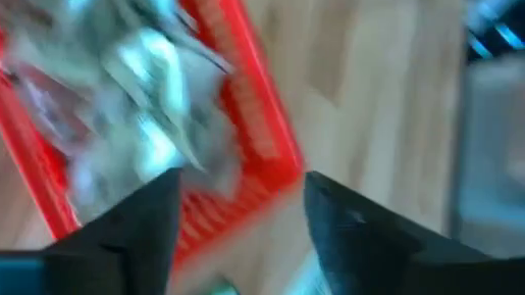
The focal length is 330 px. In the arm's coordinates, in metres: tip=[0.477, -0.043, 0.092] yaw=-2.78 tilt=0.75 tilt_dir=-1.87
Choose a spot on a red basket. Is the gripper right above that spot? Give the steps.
Red basket: pixel (213, 214)
Where the gripper would land: (158, 195)
Error right in the image ≈ 0.014 m
Error up in the image ≈ -0.009 m
Image right, in the arm's axes = (cos(yaw), sin(yaw)) = (cos(-2.78), sin(-2.78)) = (-0.935, -0.354)
Image up, in the arm's axes = (-sin(yaw), cos(yaw)) = (0.354, -0.935)
Move = error right × image right + error up × image up = 0.014 × (-0.935, -0.354) + (-0.009) × (0.354, -0.935) = (-0.016, 0.003) m
New position = tip + move = (0.477, -0.043) + (-0.016, 0.003) = (0.461, -0.040) m
Length of the move = √((-0.016)² + 0.003²) = 0.016 m
Lined up (within 0.02 m)? 0.016 < 0.02, so yes
